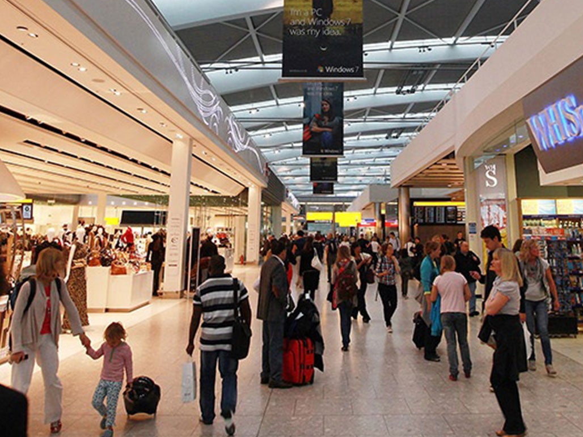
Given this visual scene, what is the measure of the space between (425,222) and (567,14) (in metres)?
14.7

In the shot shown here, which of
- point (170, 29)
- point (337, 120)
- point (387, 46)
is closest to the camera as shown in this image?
point (170, 29)

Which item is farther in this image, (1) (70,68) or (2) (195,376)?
(1) (70,68)

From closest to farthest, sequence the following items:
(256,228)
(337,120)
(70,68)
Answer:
(70,68) → (337,120) → (256,228)

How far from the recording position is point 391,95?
59.2 ft

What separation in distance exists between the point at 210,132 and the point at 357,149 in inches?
659

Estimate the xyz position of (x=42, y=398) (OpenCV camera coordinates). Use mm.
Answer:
(-2430, 1794, 4649)

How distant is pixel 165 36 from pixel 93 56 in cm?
230

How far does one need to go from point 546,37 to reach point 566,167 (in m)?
1.69

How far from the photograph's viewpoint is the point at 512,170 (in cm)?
977

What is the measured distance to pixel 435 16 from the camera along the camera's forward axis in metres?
12.3

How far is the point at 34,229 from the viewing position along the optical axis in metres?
27.3

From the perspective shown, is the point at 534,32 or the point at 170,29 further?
the point at 170,29

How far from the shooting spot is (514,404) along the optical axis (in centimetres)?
311

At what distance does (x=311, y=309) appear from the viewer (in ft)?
15.5

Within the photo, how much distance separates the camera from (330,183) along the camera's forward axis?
22949 mm

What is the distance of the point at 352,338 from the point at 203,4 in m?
8.65

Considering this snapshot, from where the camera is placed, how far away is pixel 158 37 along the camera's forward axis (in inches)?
314

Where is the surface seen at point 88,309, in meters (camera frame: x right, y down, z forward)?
(-4.21, 1.92, 9.66)

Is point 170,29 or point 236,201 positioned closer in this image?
point 170,29

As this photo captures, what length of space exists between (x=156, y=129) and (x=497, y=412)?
9519 millimetres

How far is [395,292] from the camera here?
279 inches

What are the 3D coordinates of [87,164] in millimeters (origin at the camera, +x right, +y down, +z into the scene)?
(-6915, -1928, 15592)
